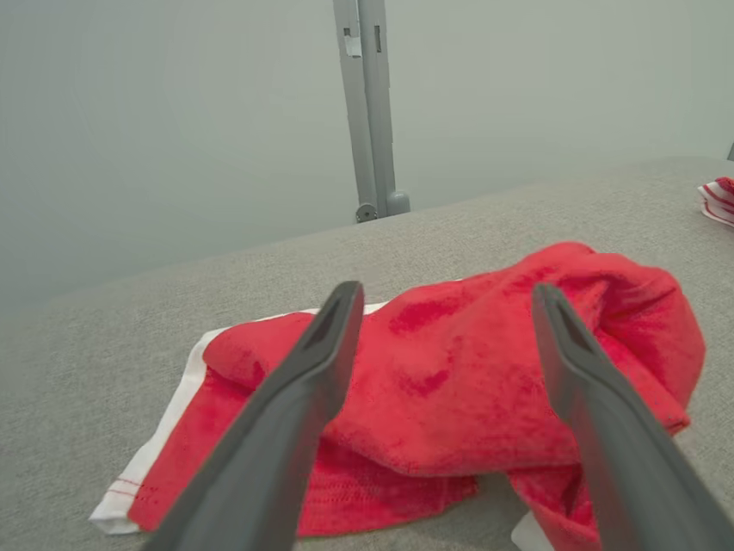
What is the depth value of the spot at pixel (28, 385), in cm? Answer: Looks like 26.9 centimetres.
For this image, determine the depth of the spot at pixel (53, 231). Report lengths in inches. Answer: Around 23.8 inches.
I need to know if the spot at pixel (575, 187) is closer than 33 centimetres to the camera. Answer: No
